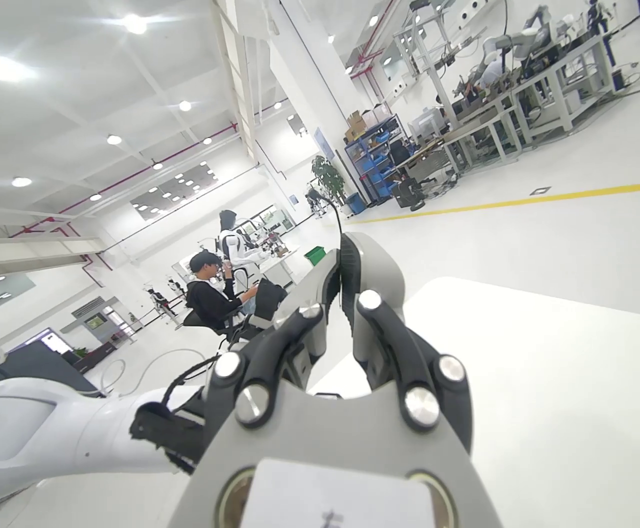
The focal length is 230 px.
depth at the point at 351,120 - 15 ft
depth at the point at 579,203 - 5 ft
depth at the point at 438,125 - 12 ft
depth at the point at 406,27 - 11 ft
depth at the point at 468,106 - 12 ft
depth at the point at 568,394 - 1 ft
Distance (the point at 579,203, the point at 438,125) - 9 ft
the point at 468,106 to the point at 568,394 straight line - 15 ft
